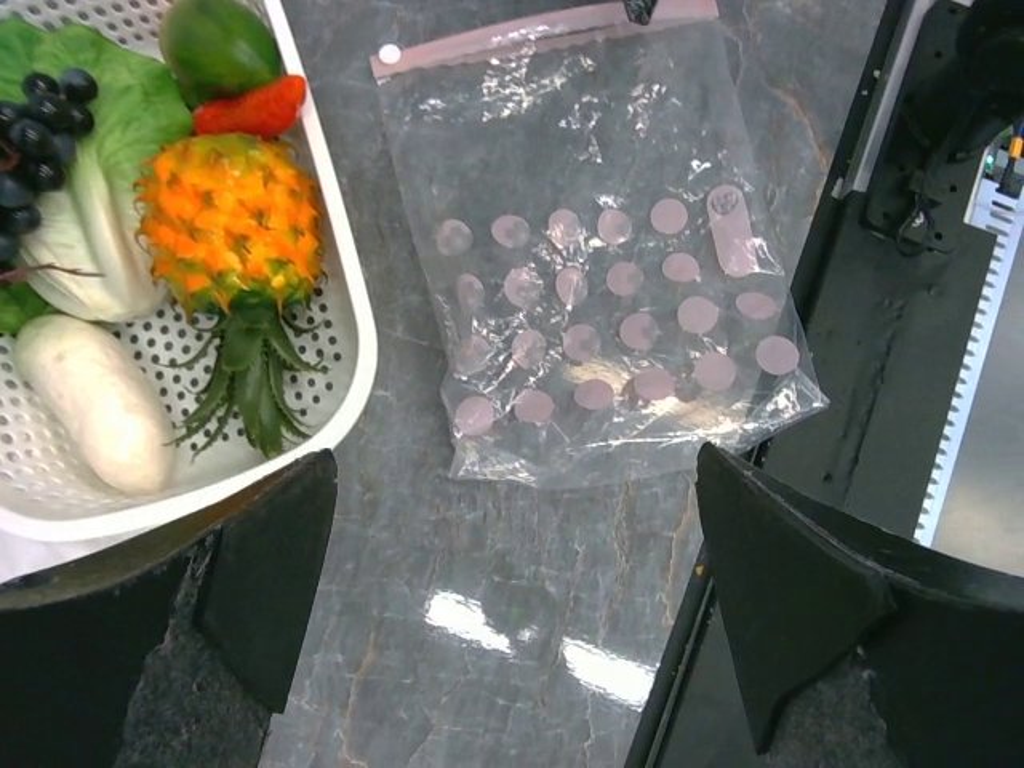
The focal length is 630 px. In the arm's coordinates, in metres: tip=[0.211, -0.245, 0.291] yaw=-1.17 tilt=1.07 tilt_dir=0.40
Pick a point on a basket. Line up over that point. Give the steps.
Basket: pixel (55, 500)
Where the gripper would land: (517, 490)
Offset right in the picture ≈ -0.264 m
Offset up in the picture ≈ -0.008 m
Picture right, in the arm's axes = (cos(yaw), sin(yaw)) = (cos(-1.17), sin(-1.17)) = (0.390, -0.921)
Picture up, in the arm's axes = (-sin(yaw), cos(yaw)) = (0.921, 0.390)
Move = offset right * picture right + offset up * picture up = -0.264 * (0.390, -0.921) + (-0.008) * (0.921, 0.390) = (-0.110, 0.240) m
Target = tip + move = (0.211, -0.245) + (-0.110, 0.240) = (0.101, -0.005) m
Length of the move = sqrt((-0.110)^2 + 0.240^2) = 0.264 m
Lined up before moving (within 0.02 m)? 0.264 >= 0.02, so no
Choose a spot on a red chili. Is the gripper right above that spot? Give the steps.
Red chili: pixel (264, 112)
Where the gripper would land: (517, 490)
Offset right in the picture ≈ -0.141 m
Offset up in the picture ≈ 0.204 m
Picture right, in the arm's axes = (cos(yaw), sin(yaw)) = (cos(-1.17), sin(-1.17)) = (0.390, -0.921)
Picture up, in the arm's axes = (-sin(yaw), cos(yaw)) = (0.921, 0.390)
Move = offset right * picture right + offset up * picture up = -0.141 * (0.390, -0.921) + 0.204 * (0.921, 0.390) = (0.133, 0.209) m
Target = tip + move = (0.211, -0.245) + (0.133, 0.209) = (0.344, -0.036) m
Length of the move = sqrt(0.133^2 + 0.209^2) = 0.248 m
Lined up (within 0.02 m)? 0.248 >= 0.02, so no
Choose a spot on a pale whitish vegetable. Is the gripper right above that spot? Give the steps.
Pale whitish vegetable: pixel (84, 375)
Where the gripper would land: (517, 490)
Offset right in the picture ≈ -0.255 m
Offset up in the picture ≈ 0.065 m
Picture right, in the arm's axes = (cos(yaw), sin(yaw)) = (cos(-1.17), sin(-1.17)) = (0.390, -0.921)
Picture up, in the arm's axes = (-sin(yaw), cos(yaw)) = (0.921, 0.390)
Move = offset right * picture right + offset up * picture up = -0.255 * (0.390, -0.921) + 0.065 * (0.921, 0.390) = (-0.040, 0.260) m
Target = tip + move = (0.211, -0.245) + (-0.040, 0.260) = (0.171, 0.015) m
Length of the move = sqrt((-0.040)^2 + 0.260^2) = 0.263 m
Lined up (within 0.02 m)? 0.263 >= 0.02, so no
